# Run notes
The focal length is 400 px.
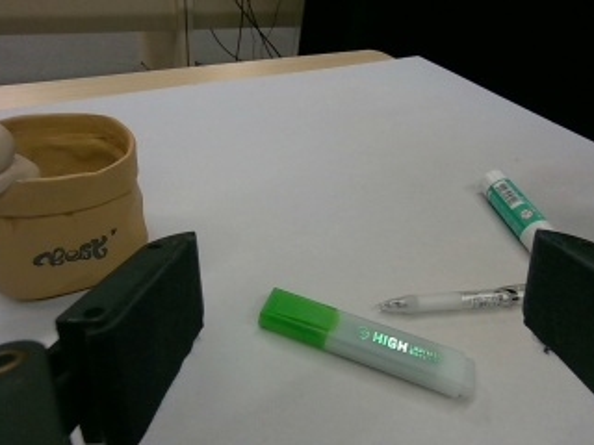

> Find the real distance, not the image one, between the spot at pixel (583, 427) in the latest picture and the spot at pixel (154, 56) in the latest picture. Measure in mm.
It comes to 2023 millimetres.
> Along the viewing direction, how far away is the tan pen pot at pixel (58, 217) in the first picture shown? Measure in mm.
Approximately 199 millimetres.
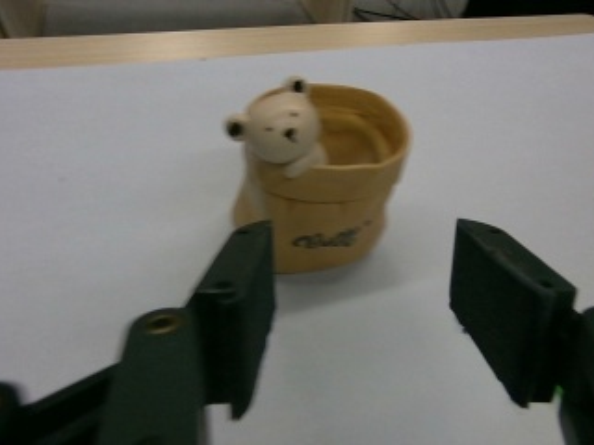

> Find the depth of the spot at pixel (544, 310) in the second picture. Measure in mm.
The camera is 67 millimetres from the spot at pixel (544, 310) in the second picture.
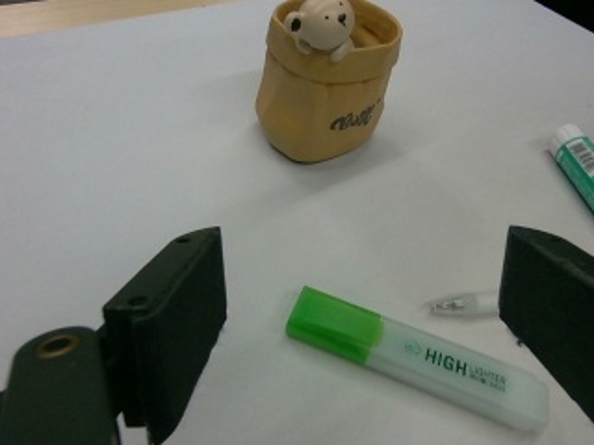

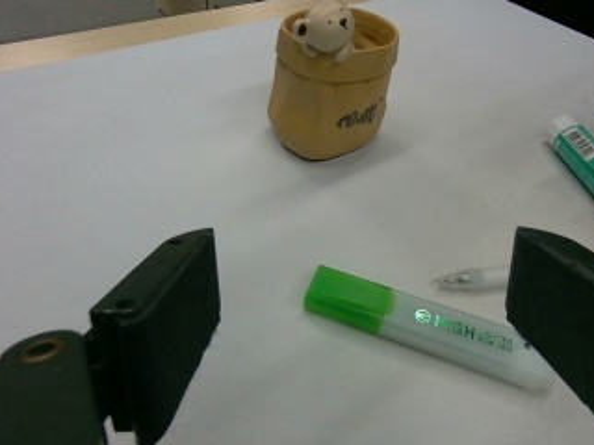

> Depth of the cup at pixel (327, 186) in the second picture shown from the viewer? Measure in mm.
Approximately 169 millimetres.
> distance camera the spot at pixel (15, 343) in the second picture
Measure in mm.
Roughly 185 millimetres from the viewpoint.
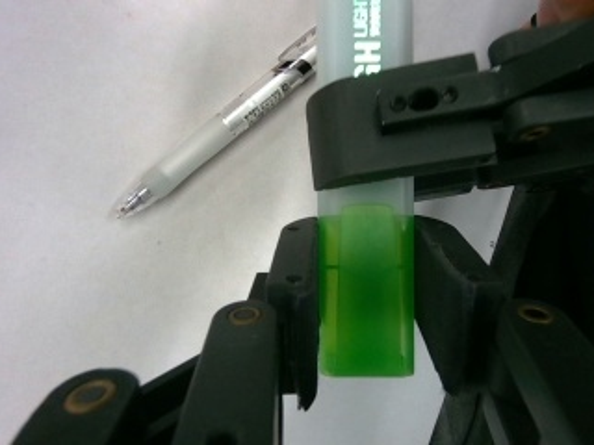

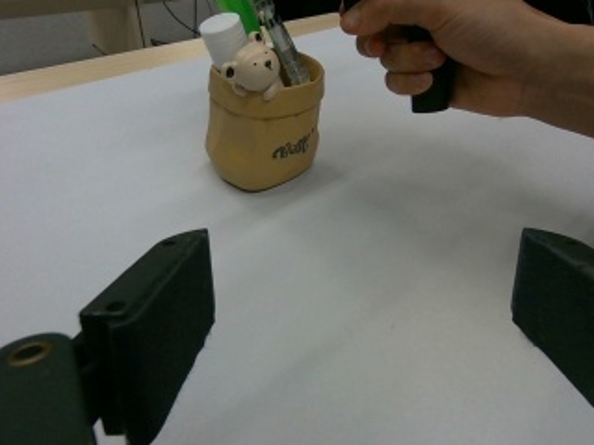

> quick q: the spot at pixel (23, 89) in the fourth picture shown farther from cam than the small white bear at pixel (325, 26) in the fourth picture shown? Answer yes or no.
yes
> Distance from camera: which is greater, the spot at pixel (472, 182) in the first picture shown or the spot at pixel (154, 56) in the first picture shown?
I'd go with the spot at pixel (154, 56) in the first picture shown.
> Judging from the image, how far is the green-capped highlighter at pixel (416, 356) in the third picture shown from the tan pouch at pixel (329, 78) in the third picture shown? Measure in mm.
Around 147 millimetres.
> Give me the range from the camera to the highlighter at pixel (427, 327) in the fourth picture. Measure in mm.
The depth is 185 millimetres.
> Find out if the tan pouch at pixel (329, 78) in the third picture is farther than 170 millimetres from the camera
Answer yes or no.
yes
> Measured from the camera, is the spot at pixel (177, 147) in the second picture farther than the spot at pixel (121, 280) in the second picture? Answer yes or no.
yes
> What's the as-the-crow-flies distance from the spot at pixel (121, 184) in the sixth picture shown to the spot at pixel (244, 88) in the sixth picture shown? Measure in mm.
That's roughly 117 millimetres.
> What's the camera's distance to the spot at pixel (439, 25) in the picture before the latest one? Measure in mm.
Maybe 185 millimetres.
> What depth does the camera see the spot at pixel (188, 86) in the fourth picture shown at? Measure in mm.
About 340 millimetres.
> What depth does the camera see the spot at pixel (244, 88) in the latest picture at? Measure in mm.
The camera is 243 millimetres from the spot at pixel (244, 88) in the latest picture.
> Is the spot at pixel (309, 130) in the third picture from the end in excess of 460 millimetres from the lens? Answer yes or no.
no
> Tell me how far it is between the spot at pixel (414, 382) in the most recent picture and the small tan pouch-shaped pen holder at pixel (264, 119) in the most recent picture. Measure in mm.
~178 millimetres
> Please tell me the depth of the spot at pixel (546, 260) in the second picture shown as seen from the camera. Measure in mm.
Depth: 238 millimetres.
